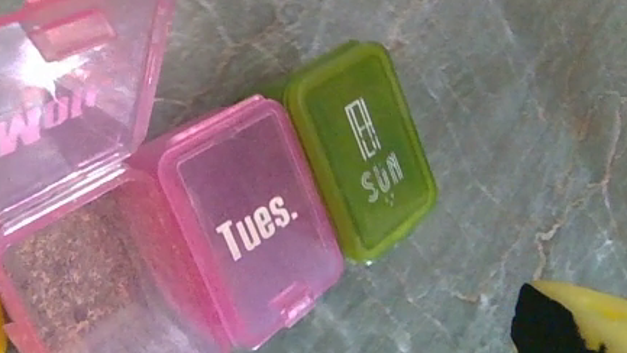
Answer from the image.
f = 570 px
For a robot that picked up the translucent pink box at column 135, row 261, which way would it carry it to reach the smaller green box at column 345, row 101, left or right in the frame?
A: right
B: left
A
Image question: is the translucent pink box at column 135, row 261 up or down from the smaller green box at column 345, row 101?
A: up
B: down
B
